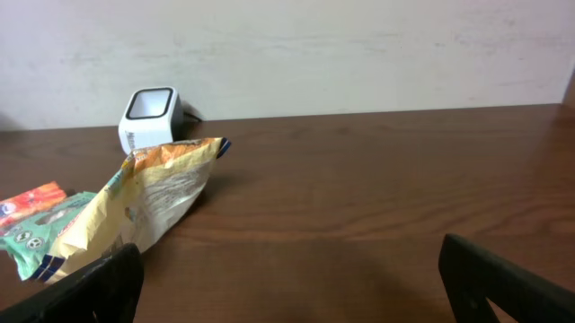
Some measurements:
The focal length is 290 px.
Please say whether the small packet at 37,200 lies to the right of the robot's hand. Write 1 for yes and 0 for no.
0
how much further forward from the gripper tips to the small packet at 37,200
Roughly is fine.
9in
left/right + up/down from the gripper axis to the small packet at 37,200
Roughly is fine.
left by 12in, down by 5in
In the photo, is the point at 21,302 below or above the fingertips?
below
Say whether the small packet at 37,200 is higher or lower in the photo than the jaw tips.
higher
